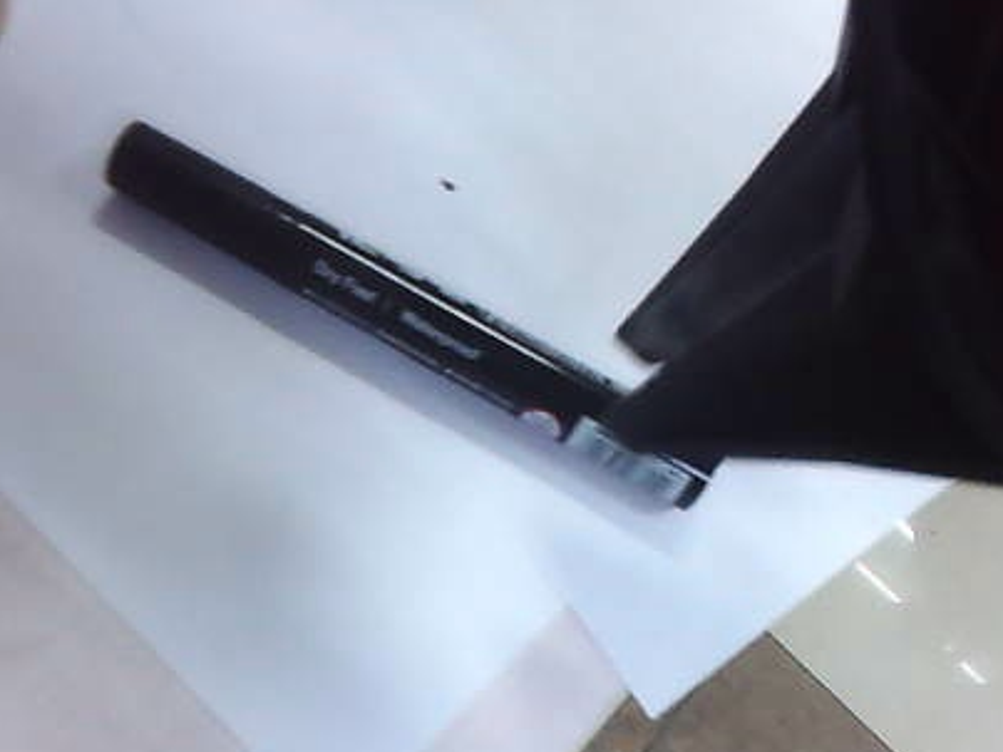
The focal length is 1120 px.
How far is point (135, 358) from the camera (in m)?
0.220
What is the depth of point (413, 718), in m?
0.211
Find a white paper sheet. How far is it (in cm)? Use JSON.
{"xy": [333, 542], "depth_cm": 21.9}
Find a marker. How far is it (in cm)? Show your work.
Location: (455, 338)
Endpoints: (118, 143), (705, 483)
Size in pixels = sqrt((705 - 118)^2 + (483 - 143)^2) = 678 px
Physical size: about 13.7 cm
Distance = focal length * physical size / size in pixels = 1120 * 13.7 / 678 = 22.6 cm
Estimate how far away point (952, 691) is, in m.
1.184
